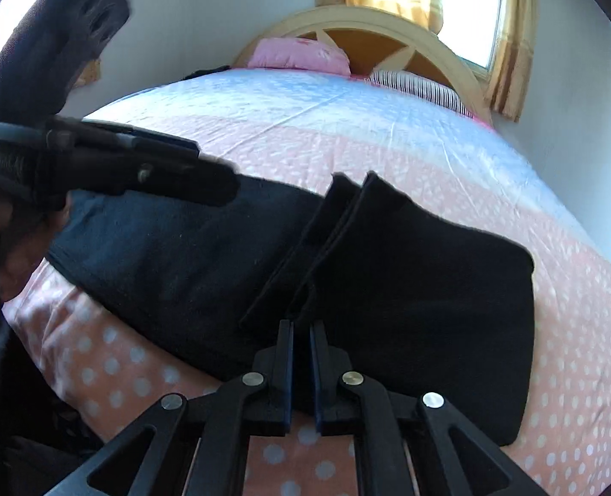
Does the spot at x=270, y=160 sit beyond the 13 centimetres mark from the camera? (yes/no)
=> Yes
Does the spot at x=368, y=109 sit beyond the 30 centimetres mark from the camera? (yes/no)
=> Yes
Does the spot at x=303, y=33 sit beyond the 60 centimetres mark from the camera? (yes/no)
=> Yes
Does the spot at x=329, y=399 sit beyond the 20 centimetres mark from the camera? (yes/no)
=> No
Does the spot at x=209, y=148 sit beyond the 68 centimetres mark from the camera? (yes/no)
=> No
